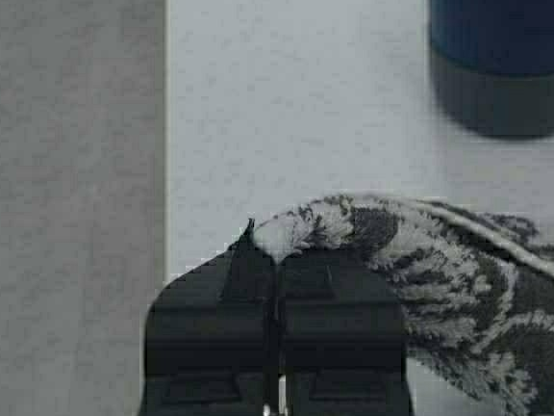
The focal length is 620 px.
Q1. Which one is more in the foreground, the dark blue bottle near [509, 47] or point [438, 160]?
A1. the dark blue bottle near [509, 47]

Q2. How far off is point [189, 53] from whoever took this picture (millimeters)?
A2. 417 mm

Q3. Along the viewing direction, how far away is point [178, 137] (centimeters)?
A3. 36.5 cm

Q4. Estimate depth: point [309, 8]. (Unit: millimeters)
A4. 422 mm

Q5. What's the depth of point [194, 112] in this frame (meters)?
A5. 0.376 m

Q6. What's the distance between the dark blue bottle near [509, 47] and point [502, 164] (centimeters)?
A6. 6.3 cm

